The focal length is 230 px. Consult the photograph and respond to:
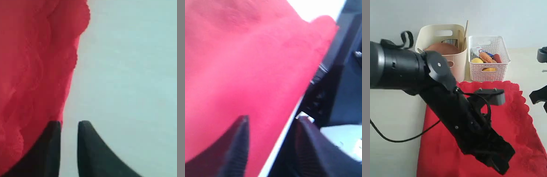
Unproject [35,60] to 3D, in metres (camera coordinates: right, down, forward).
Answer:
(-0.053, -0.028, 0.225)

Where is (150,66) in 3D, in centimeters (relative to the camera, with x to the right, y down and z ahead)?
(6.1, -2.2, 23.3)

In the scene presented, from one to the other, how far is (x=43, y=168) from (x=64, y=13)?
0.18m

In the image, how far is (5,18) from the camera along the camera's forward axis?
0.22 metres

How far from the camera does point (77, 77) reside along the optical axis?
0.753 feet

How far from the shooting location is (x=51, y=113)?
228 millimetres

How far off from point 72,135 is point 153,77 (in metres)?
0.10

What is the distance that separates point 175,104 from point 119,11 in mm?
107

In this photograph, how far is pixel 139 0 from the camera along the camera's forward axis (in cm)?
22.7

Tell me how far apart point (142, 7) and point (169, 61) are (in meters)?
0.06

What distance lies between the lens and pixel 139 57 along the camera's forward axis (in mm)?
231

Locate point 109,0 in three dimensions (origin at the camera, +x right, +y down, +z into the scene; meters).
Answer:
(0.021, -0.087, 0.225)

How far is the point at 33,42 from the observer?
0.734ft

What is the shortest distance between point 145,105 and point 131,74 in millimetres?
33

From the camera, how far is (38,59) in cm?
22.5

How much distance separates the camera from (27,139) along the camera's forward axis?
22.8cm

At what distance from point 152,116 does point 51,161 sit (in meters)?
0.17

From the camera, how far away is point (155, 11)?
0.750 feet
